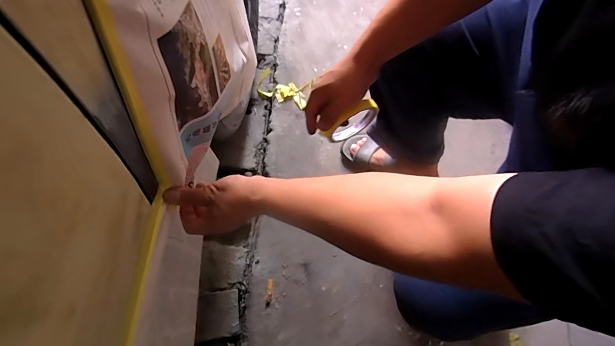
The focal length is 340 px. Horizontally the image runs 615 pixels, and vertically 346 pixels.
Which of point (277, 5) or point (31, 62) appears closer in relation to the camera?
point (31, 62)

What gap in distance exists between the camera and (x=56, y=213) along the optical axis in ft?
0.66

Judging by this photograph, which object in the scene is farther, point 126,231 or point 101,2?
point 126,231

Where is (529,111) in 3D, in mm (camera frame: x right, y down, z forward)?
(259, -71, 399)

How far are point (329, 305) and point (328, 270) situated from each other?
0.251ft

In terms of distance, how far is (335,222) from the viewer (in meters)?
0.34

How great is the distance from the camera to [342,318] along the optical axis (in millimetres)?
766

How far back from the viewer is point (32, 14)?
0.17m

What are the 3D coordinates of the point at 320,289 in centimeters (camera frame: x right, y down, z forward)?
(2.9, 26.5, 78.3)

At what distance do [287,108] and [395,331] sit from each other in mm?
615

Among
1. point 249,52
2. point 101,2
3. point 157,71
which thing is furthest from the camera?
point 249,52

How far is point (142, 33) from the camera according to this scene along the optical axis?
0.860 ft

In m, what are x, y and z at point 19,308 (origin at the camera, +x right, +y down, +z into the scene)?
(-0.150, 0.071, 0.179)

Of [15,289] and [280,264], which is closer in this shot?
[15,289]

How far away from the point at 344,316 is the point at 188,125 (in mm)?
573

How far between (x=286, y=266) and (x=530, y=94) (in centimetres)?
58.2

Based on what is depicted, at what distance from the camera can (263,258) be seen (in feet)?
2.60

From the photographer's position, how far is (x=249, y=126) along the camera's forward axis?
97.1 cm

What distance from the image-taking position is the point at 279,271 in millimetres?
786

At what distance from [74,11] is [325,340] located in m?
0.73

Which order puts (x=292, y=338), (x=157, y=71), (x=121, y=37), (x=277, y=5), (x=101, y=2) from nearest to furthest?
(x=101, y=2) → (x=121, y=37) → (x=157, y=71) → (x=292, y=338) → (x=277, y=5)

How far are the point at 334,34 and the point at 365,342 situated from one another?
853mm

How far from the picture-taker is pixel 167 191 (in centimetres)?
41.8
